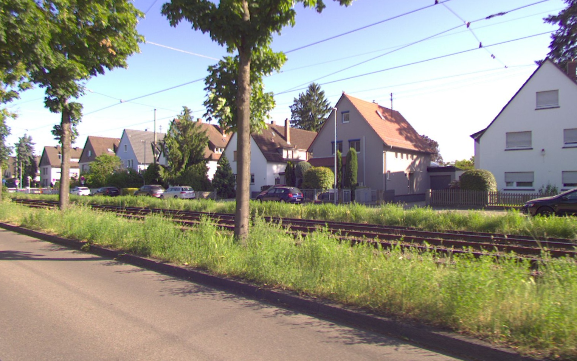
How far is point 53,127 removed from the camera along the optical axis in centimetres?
1450

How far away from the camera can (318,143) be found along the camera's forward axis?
123 ft

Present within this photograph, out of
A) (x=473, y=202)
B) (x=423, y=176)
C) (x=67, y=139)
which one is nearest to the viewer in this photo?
(x=67, y=139)

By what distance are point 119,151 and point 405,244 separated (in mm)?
66411

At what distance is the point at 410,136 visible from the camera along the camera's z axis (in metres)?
39.5

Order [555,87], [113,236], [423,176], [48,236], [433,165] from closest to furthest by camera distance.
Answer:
[113,236] < [48,236] < [555,87] < [423,176] < [433,165]

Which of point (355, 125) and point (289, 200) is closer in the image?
point (289, 200)

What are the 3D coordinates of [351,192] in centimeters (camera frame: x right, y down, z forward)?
(508, 88, 3010)

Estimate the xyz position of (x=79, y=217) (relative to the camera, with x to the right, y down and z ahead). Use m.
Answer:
(-6.70, 1.15, 12.19)

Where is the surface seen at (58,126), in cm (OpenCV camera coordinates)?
(-859, -198, 1420)

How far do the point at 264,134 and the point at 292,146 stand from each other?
4.34m

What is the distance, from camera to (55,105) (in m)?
13.9

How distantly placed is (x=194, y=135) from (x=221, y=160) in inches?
187

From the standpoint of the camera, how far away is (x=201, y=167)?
43763 mm

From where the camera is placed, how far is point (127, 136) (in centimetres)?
6572

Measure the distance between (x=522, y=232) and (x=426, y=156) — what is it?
30.2m

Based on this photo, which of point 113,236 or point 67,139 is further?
point 67,139

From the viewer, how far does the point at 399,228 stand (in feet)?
42.8

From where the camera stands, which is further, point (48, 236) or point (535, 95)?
point (535, 95)

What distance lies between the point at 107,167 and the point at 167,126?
76.3ft

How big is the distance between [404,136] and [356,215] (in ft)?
83.6

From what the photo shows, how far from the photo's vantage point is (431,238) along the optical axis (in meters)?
11.3

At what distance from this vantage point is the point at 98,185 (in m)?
60.1
